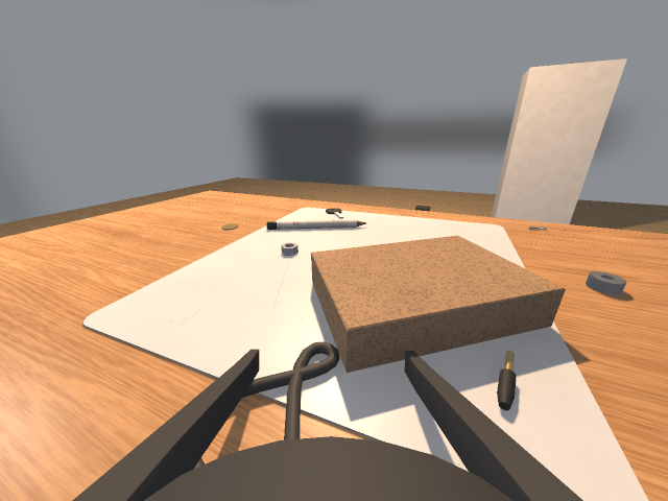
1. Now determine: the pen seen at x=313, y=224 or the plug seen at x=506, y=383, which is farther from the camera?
pen
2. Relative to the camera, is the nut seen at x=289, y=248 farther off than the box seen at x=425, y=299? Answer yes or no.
yes
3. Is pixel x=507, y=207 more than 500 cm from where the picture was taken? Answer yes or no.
no
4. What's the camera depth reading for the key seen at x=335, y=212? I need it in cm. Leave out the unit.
43.6
